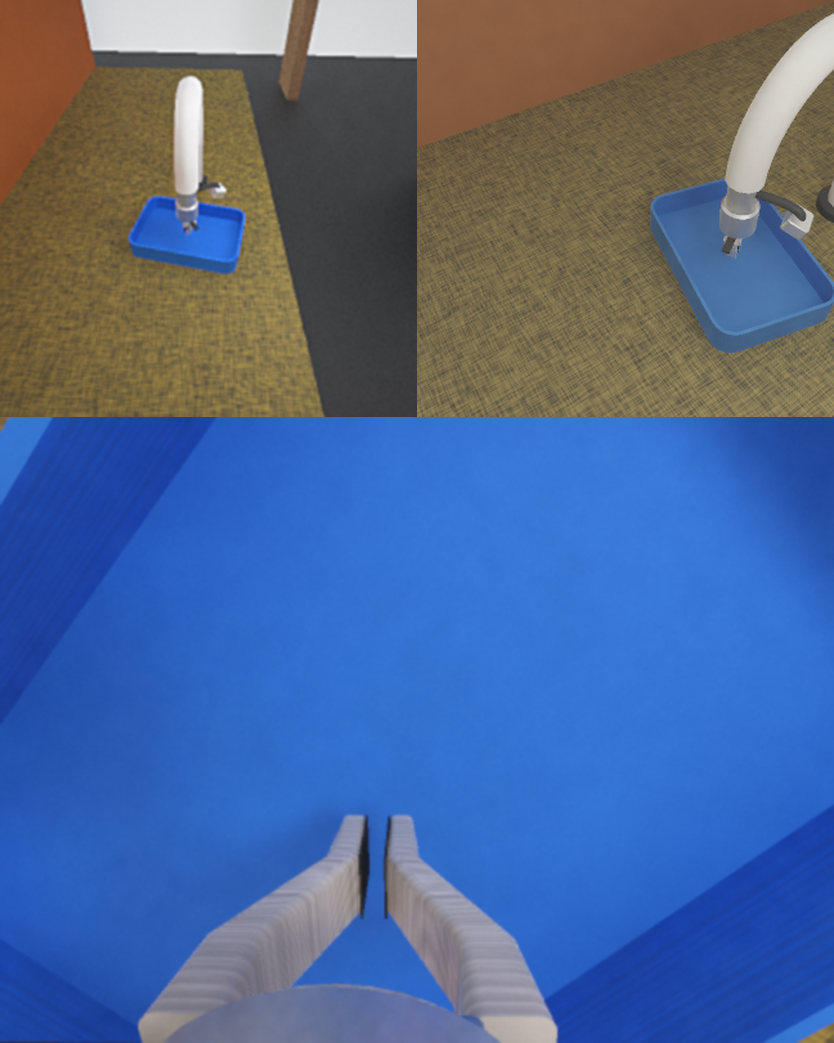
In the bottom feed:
Distance (the spot at pixel (139, 680), the bin @ (434, 678)) (metres): 0.085
the spot at pixel (54, 830) or the spot at pixel (36, 618) nearer camera: spot at pixel (36, 618)
the spot at pixel (4, 958) to the spot at pixel (89, 523) depth separation (metres): 0.067
camera depth of the spot at pixel (754, 428) (metres): 0.120
the bin @ (434, 678) depth value (metres): 0.144
